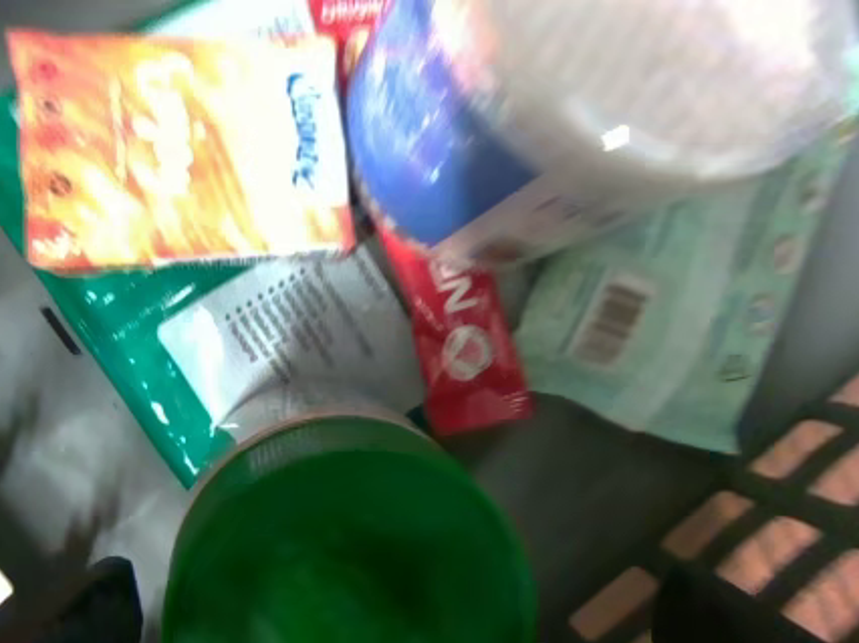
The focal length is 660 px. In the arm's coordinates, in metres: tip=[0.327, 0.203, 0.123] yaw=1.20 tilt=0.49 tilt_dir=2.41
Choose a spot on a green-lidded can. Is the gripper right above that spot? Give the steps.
Green-lidded can: pixel (349, 611)
Going straight down, the gripper lands at: (368, 563)
Error right in the picture ≈ -0.003 m
Error up in the picture ≈ -0.008 m
Picture right, in the arm's axes = (cos(yaw), sin(yaw)) = (cos(1.20), sin(1.20)) = (0.362, 0.932)
Picture up, in the arm's axes = (-sin(yaw), cos(yaw)) = (-0.932, 0.362)
Move = error right × picture right + error up × picture up = -0.003 × (0.362, 0.932) + (-0.008) × (-0.932, 0.362) = (0.006, -0.006) m
New position = tip + move = (0.327, 0.203) + (0.006, -0.006) = (0.333, 0.197) m
Length of the move = √(0.006² + (-0.006)²) = 0.008 m
Lined up (within 0.02 m)? 0.008 < 0.02, so yes
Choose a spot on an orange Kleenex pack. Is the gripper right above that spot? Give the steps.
Orange Kleenex pack: pixel (182, 154)
Going straight down, the gripper lands at: (368, 563)
Error right in the picture ≈ -0.037 m
Error up in the picture ≈ 0.081 m
Picture right, in the arm's axes = (cos(yaw), sin(yaw)) = (cos(1.20), sin(1.20)) = (0.362, 0.932)
Picture up, in the arm's axes = (-sin(yaw), cos(yaw)) = (-0.932, 0.362)
Move = error right × picture right + error up × picture up = -0.037 × (0.362, 0.932) + 0.081 × (-0.932, 0.362) = (-0.089, -0.005) m
New position = tip + move = (0.327, 0.203) + (-0.089, -0.005) = (0.238, 0.198) m
Length of the move = √((-0.089)² + (-0.005)²) = 0.089 m
Lined up (within 0.02 m)? 0.089 ≥ 0.02, so no
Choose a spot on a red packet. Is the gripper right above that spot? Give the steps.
Red packet: pixel (478, 396)
Going straight down, the gripper lands at: (368, 563)
Error right in the picture ≈ 0.041 m
Error up in the picture ≈ 0.025 m
Picture right, in the arm's axes = (cos(yaw), sin(yaw)) = (cos(1.20), sin(1.20)) = (0.362, 0.932)
Picture up, in the arm's axes = (-sin(yaw), cos(yaw)) = (-0.932, 0.362)
Move = error right × picture right + error up × picture up = 0.041 × (0.362, 0.932) + 0.025 × (-0.932, 0.362) = (-0.008, 0.047) m
New position = tip + move = (0.327, 0.203) + (-0.008, 0.047) = (0.319, 0.250) m
Length of the move = √((-0.008)² + 0.047²) = 0.048 m
Lined up (within 0.02 m)? 0.048 ≥ 0.02, so no
